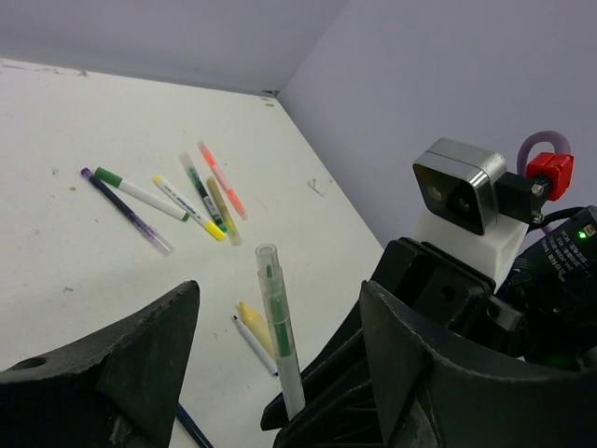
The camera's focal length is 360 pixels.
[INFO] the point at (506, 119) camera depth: 66.1 centimetres
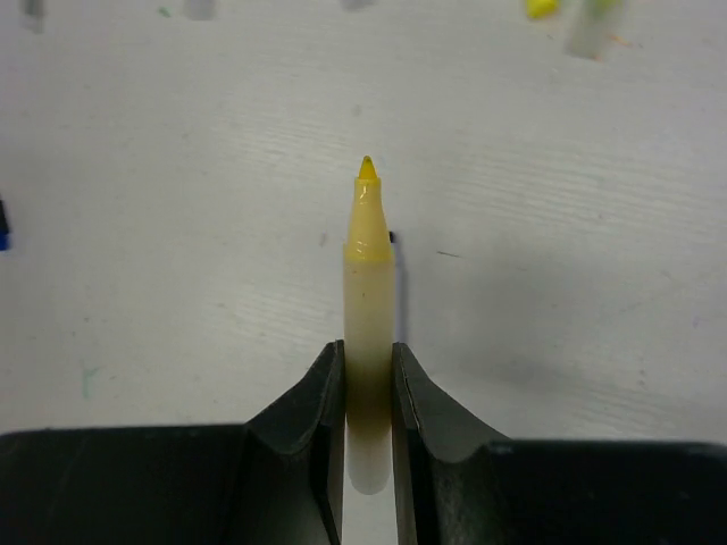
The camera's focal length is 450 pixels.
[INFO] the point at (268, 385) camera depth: 24.4 centimetres
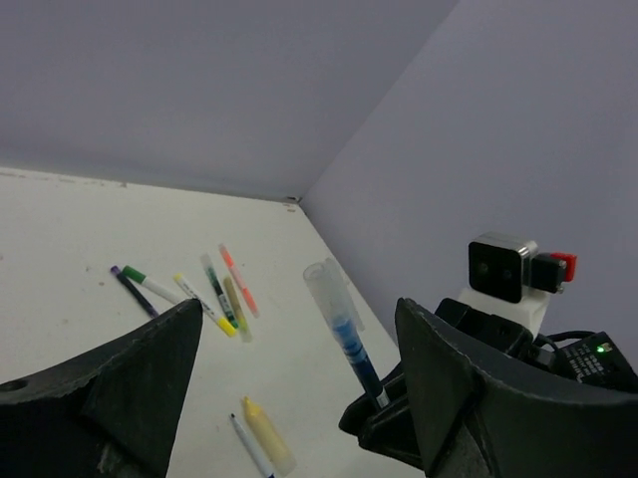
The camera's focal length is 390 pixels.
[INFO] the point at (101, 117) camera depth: 59.0 centimetres
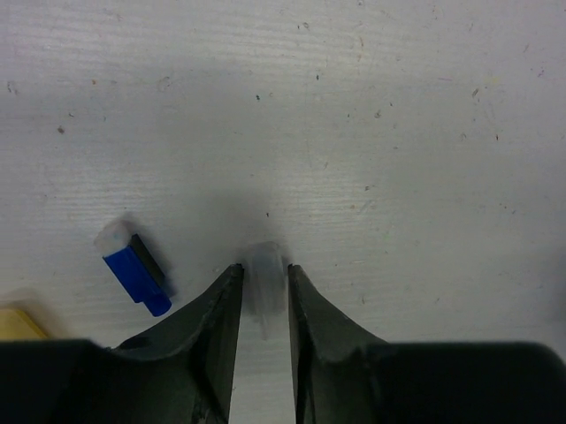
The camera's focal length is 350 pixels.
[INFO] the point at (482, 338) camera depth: 19.3 centimetres
